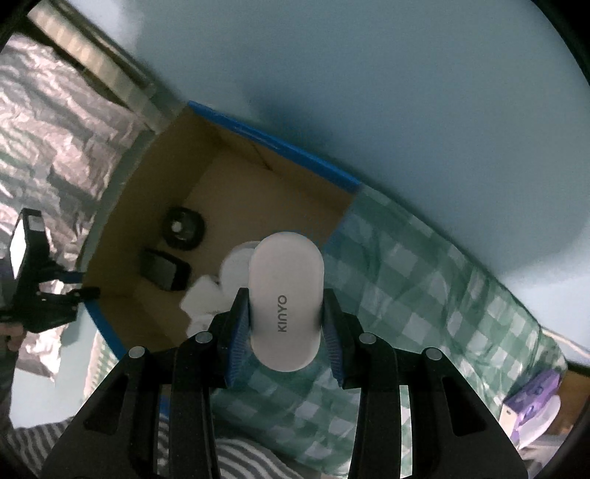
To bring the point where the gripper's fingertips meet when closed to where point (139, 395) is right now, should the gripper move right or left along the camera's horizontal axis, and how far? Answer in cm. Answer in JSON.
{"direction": "left", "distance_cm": 4.7}

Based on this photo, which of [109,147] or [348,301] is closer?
[348,301]

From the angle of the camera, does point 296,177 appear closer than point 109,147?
Yes

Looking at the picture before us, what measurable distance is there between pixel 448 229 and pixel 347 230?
134 mm

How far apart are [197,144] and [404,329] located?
362 millimetres

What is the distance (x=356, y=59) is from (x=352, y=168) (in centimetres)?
16.3

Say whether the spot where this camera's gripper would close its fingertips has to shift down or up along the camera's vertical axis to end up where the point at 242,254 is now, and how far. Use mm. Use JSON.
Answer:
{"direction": "up", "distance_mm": 22}

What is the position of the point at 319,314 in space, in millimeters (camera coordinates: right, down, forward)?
(16, 37, 107)

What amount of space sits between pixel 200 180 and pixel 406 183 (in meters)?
0.283

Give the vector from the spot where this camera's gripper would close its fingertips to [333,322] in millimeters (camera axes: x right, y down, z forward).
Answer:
(18, -2, -40)

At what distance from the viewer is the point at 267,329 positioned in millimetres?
107

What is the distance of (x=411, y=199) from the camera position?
242 millimetres

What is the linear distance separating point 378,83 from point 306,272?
14.4cm

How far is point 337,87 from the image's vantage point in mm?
158

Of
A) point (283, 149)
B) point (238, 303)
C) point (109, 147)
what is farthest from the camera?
point (109, 147)

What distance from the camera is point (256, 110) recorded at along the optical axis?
0.919 ft

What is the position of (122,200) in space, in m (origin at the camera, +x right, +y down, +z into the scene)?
(-0.198, -0.047, 0.220)

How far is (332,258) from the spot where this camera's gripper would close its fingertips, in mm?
153

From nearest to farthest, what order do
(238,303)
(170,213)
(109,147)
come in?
(238,303) → (170,213) → (109,147)

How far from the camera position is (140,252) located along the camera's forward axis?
29.2cm

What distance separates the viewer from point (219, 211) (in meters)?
0.307

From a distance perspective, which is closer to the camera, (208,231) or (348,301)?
(348,301)

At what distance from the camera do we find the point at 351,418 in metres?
0.230

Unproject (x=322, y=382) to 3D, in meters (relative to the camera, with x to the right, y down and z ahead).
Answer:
(0.046, 0.182, 0.248)

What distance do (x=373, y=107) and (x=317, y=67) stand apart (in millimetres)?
57

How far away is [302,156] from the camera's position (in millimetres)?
183

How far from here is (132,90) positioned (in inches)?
11.62
